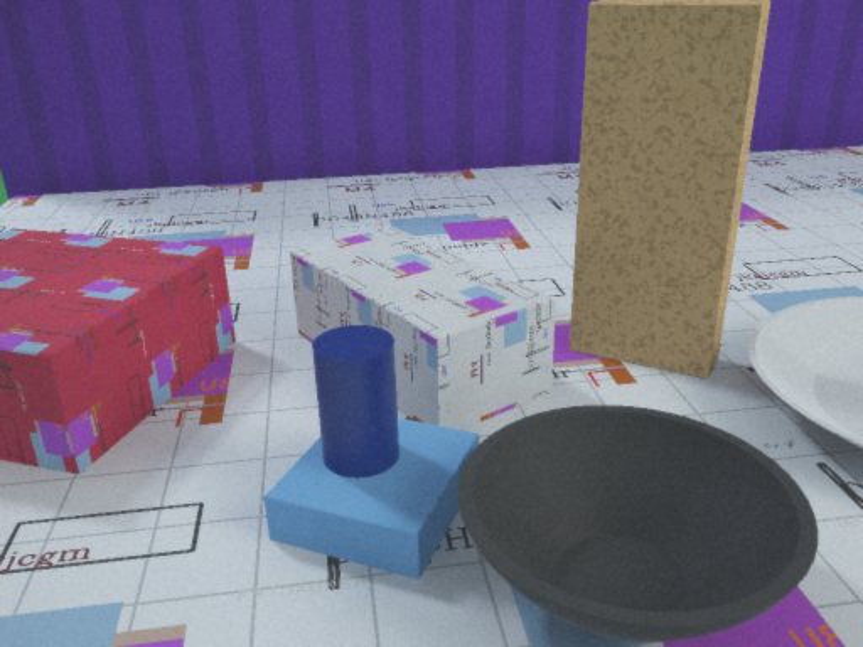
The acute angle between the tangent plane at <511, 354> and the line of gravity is 0°.
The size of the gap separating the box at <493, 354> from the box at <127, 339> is 3.3cm.
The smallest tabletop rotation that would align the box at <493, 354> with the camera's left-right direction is 55°.
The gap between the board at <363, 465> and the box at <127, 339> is 9.2cm.
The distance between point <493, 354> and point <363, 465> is 8.5cm.
